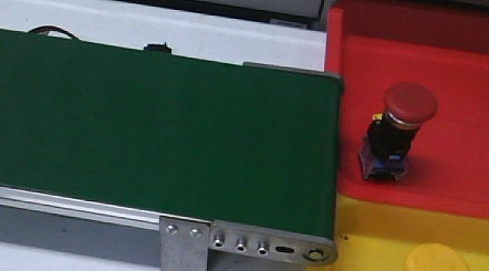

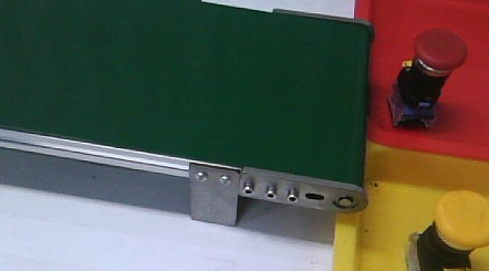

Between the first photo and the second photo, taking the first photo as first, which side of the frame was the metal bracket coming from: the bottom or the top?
the bottom
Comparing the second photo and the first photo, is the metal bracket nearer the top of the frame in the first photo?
no
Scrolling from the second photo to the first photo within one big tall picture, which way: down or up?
up
